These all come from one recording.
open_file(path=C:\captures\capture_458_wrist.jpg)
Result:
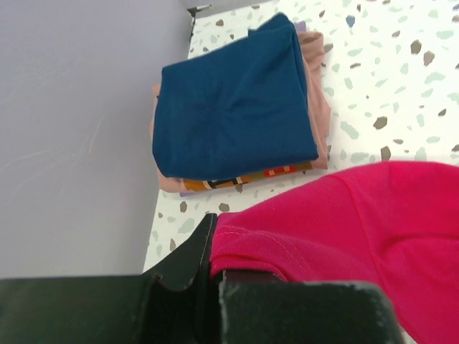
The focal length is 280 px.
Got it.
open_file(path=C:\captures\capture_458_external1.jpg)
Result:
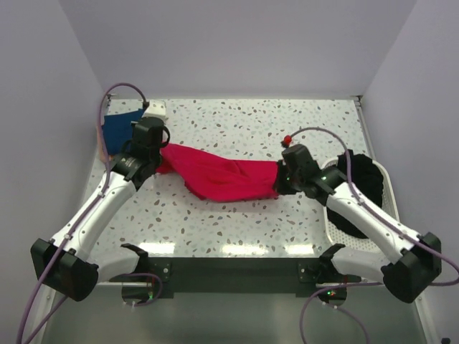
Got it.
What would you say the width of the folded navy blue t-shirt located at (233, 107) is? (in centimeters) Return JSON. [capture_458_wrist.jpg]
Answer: {"result_cm": 20.0}
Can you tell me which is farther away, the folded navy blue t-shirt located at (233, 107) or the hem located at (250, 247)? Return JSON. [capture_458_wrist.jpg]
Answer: {"result": "folded navy blue t-shirt"}
